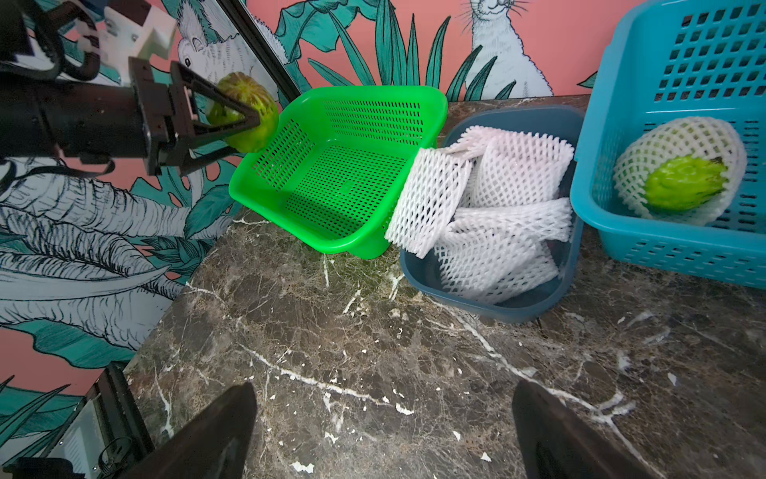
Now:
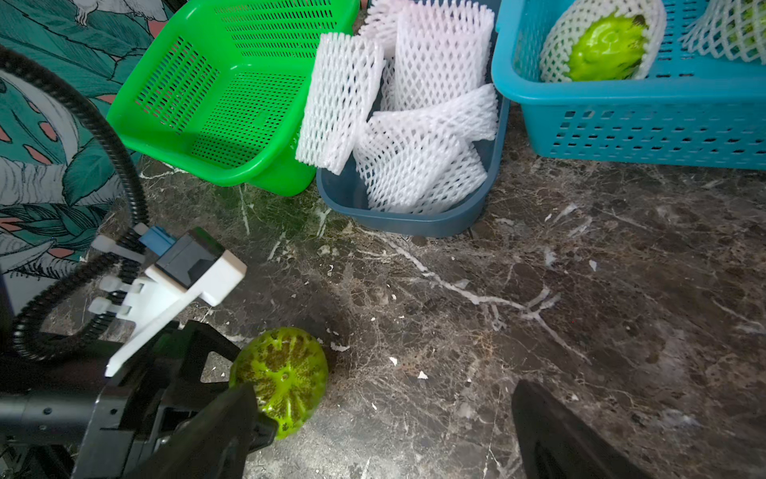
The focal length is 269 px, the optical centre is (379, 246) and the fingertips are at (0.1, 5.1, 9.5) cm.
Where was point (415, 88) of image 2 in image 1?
[494, 190]
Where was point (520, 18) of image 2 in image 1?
[598, 153]
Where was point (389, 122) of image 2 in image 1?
[471, 222]
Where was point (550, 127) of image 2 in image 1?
[623, 246]
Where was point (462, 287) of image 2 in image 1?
[529, 374]
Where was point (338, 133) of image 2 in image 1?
[428, 227]
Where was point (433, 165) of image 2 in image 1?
[509, 261]
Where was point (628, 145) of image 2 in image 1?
[709, 267]
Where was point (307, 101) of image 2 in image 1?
[401, 195]
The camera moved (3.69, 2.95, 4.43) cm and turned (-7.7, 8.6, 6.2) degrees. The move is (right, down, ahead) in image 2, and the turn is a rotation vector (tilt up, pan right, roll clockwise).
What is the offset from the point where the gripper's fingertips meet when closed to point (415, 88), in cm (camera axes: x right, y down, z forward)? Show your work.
Same point in image 1: (494, 190)
Lens distortion: small, but non-square pixels can throw off triangulation
Depth by eye: about 22.5 cm
Right of the camera: about 3.1 cm
Down from the camera: about -12.4 cm
Offset = (right, down, depth) - fingertips = (3.1, -12.4, 22.5) - (0.1, 5.1, 9.5) = (3.0, -17.5, 13.0) cm
Between the fingers? no
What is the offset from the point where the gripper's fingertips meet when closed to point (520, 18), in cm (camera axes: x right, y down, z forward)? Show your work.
Same point in image 1: (598, 153)
Lens distortion: small, but non-square pixels can throw off triangulation
Depth by eye: about 18.9 cm
Right of the camera: about 10.0 cm
Down from the camera: about -15.0 cm
Offset = (right, down, depth) - fingertips = (10.0, -15.0, 18.9) - (0.1, 5.1, 9.5) = (9.9, -20.1, 9.4) cm
Between the fingers? no
